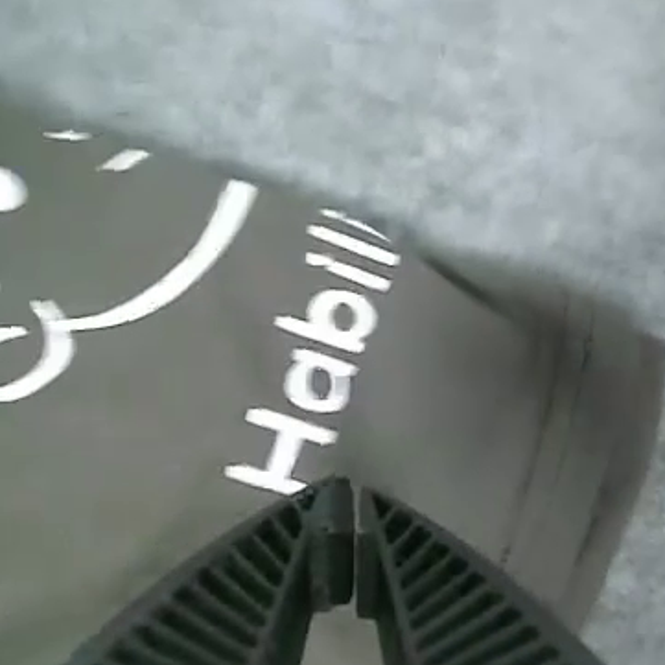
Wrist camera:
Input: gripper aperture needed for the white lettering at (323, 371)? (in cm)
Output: 1.6 cm
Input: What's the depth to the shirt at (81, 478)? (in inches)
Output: 7.2 in
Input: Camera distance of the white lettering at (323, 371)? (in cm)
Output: 19.7 cm
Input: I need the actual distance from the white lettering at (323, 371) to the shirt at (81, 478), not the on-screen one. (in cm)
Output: 5.8 cm
